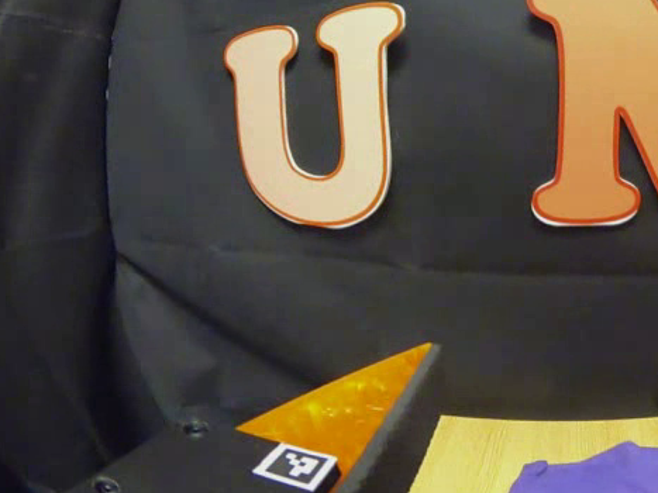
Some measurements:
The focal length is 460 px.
Relative to the camera, the spot at (312, 290) is deeper than the spot at (622, 476) by 26.0 centimeters.
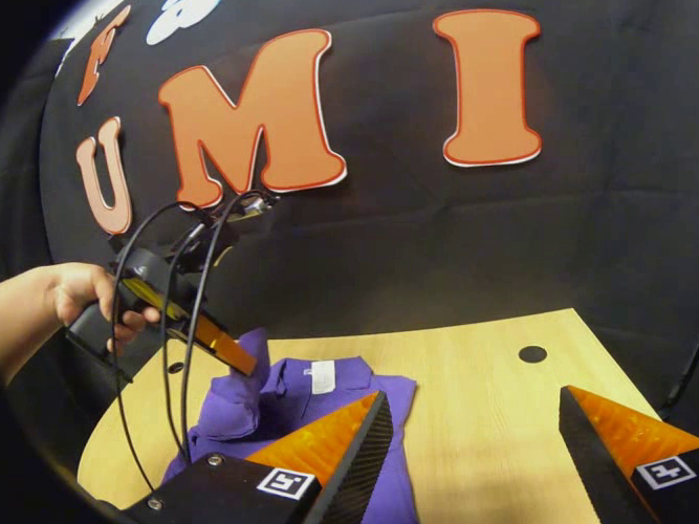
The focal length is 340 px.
Relative to the camera, the spot at (561, 315) is deeper than the spot at (681, 38) by 38.0 centimeters.
